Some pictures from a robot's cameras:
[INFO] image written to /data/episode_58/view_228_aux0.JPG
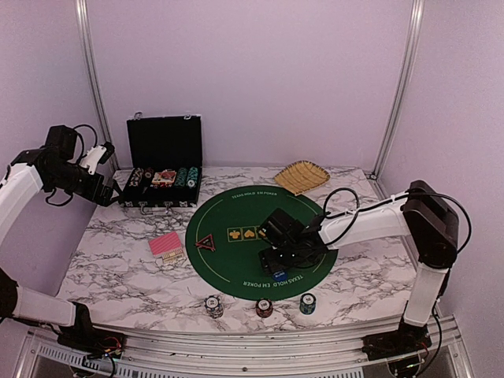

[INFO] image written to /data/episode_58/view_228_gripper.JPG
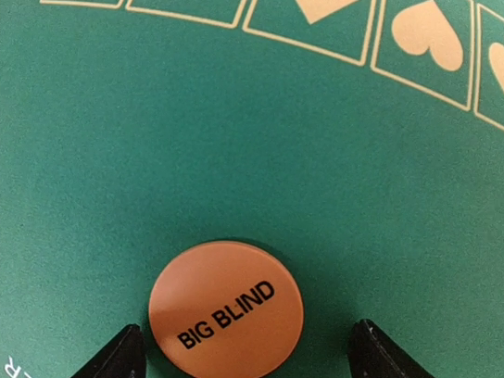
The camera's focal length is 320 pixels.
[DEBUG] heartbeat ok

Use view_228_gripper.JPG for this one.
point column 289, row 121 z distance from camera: 4 in.
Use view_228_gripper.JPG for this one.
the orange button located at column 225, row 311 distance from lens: 4 in.
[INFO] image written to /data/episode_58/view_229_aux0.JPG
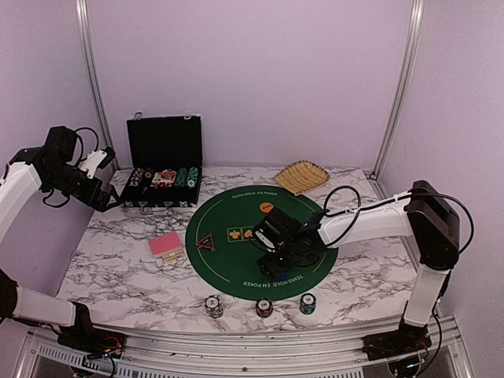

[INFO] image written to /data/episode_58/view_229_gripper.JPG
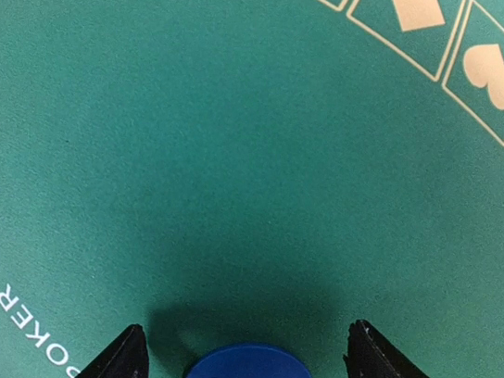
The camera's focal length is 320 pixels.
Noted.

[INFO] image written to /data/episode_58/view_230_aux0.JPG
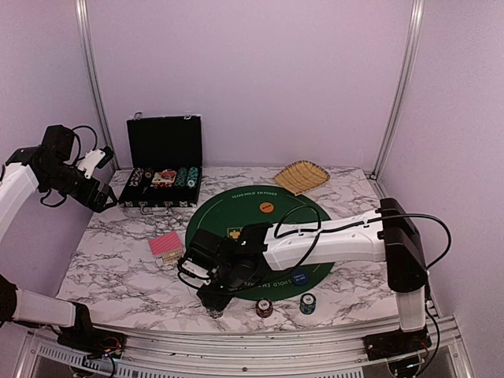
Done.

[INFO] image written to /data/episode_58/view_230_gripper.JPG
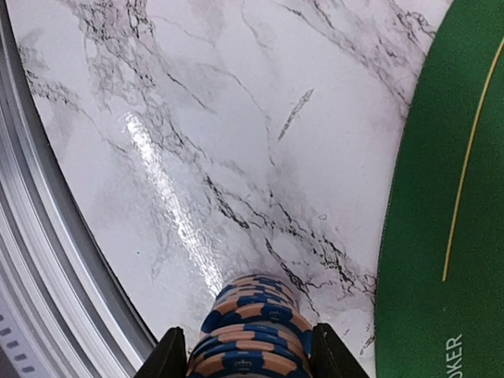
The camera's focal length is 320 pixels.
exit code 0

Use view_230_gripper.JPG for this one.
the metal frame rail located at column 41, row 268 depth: 6 in.
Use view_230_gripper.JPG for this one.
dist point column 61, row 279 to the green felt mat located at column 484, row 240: 9 in.
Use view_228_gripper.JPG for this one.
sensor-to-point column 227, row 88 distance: 4 in.
